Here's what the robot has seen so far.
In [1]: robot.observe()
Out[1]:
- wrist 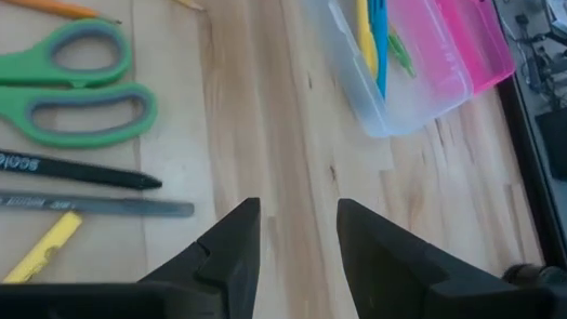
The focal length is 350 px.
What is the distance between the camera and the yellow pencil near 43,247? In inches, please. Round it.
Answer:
7 in
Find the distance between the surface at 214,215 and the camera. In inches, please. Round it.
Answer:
9 in
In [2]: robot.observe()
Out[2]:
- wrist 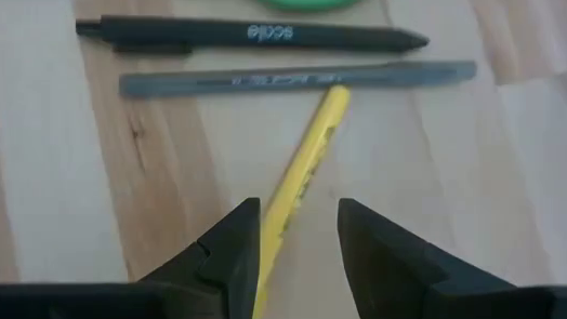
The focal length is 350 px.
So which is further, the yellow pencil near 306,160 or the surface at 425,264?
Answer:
the yellow pencil near 306,160
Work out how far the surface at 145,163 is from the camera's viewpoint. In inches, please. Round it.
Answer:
5 in
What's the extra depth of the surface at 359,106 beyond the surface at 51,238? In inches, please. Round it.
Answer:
1 in
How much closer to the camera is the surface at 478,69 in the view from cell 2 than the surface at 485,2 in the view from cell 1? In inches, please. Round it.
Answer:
10 in
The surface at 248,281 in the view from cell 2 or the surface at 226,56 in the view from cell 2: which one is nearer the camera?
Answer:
the surface at 248,281 in the view from cell 2
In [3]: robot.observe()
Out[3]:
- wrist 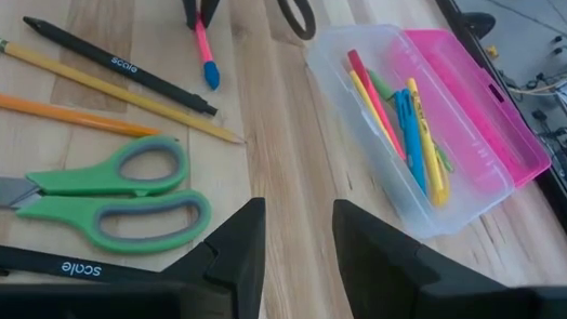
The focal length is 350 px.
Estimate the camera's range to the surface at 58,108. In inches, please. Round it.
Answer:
8 in
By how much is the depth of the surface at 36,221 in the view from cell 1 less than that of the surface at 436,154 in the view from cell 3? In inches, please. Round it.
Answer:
7 in
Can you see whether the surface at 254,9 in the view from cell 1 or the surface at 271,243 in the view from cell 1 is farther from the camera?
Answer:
the surface at 254,9 in the view from cell 1
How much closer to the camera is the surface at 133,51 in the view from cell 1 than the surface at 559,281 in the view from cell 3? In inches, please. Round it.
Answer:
6 in
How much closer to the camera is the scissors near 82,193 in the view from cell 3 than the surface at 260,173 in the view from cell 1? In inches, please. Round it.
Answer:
2 in
